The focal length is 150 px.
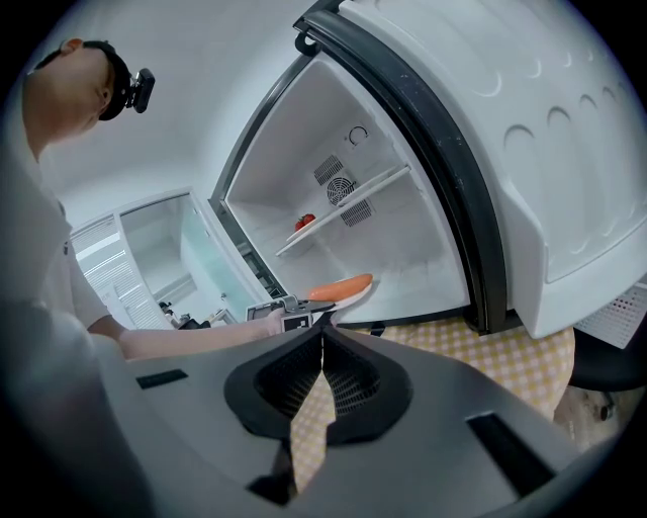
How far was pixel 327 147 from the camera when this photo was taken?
1.046 feet

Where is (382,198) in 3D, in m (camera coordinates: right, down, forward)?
(0.132, -0.132, 0.326)

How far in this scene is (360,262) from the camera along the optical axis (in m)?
0.433

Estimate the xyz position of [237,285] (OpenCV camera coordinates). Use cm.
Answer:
(-100.5, 33.6, 159.3)

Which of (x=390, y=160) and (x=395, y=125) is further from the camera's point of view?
(x=390, y=160)

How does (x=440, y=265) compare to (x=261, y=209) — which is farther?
(x=261, y=209)

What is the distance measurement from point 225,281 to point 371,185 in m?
2.008

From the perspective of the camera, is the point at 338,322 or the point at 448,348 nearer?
the point at 448,348

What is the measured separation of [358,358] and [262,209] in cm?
38.6

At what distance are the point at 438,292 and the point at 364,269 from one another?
9.36 inches

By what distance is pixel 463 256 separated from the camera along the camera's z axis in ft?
0.453

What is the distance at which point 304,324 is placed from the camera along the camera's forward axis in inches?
8.46

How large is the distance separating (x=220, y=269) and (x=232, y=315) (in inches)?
41.46

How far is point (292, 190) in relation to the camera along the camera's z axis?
0.412 m

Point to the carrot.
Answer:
(342,287)

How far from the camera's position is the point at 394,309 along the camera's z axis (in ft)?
0.806

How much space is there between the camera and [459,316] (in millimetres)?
187

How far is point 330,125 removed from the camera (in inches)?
10.20
